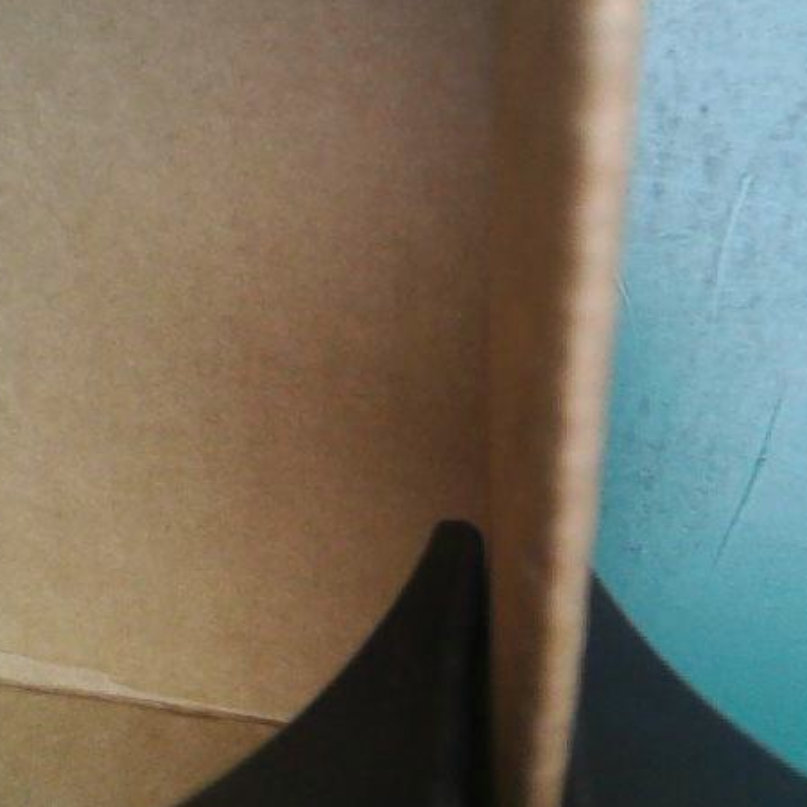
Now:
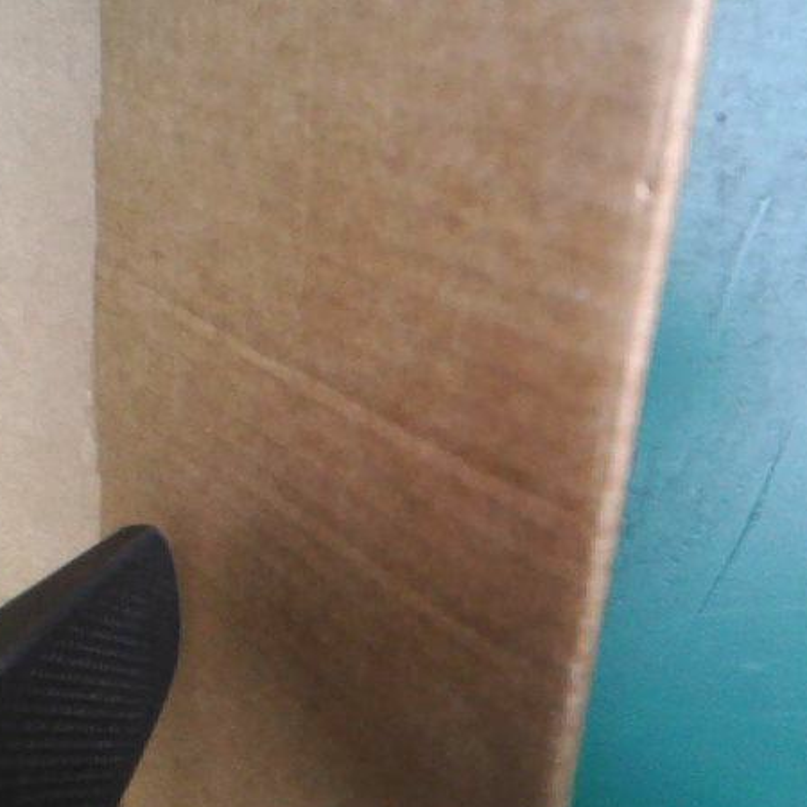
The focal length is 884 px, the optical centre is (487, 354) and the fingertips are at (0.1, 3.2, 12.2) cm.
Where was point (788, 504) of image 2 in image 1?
[790, 448]
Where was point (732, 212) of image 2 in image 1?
[719, 190]
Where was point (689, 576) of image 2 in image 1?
[706, 522]
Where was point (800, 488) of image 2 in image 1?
[800, 433]
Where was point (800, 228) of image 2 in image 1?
[780, 200]
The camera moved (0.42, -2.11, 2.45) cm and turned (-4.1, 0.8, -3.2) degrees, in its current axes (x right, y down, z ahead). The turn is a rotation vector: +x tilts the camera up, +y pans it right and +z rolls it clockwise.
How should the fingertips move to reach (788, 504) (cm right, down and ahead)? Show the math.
Match in image 1: (790, 448)
Lens distortion: small
With the camera's turn undone = (790, 448) rotated by (4.1, -0.8, 3.2) degrees = (771, 400)
Disparity in y = 400 − 504 = -104 px
Pixels from centre = 400 − 354 = 46 px
Depth = (focal length × move down − pixels from centre × move ahead) ÷ disparity = (884 × (-2.11) − 46 × 2.45) ÷ (-104) = (-1865.24 − 112.7) ÷ (-104) = -1977.94 ÷ (-104) = 19.0 cm
Right of the camera = (x − centre x) × depth ÷ focal length = (788 − 487) × 19.0 ÷ 884 = 6.5 cm
Down from the camera = (y − centre y) × depth ÷ focal length = (504 − 354) × 19.0 ÷ 884 = 3.2 cm
Offset = (right, down, depth) − fingertips = (6.5, 3.2, 19.0) − (0.1, 3.2, 12.2) = (6.4, 0.0, 6.8) cm
Between the fingers? no
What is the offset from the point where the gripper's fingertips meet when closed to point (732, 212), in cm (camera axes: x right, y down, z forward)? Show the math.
Match in image 1: (719, 190)
Lens distortion: small
With the camera's turn undone = (719, 190) rotated by (4.1, -0.8, 3.2) degrees = (720, 137)
Disparity in y = 137 − 212 = -75 px
Pixels from centre = 137 − 354 = -217 px
Depth = (focal length × move down − pixels from centre × move ahead) ÷ disparity = (884 × (-2.11) − (-217) × 2.45) ÷ (-75) = (-1865.24 − (-531.65)) ÷ (-75) = -1333.59 ÷ (-75) = 17.8 cm
Right of the camera = (x − centre x) × depth ÷ focal length = (732 − 487) × 17.8 ÷ 884 = 4.9 cm
Down from the camera = (y − centre y) × depth ÷ focal length = (212 − 354) × 17.8 ÷ 884 = -2.9 cm
Offset = (right, down, depth) − fingertips = (4.9, -2.9, 17.8) − (0.1, 3.2, 12.2) = (4.8, -6.1, 5.6) cm
Between the fingers? no
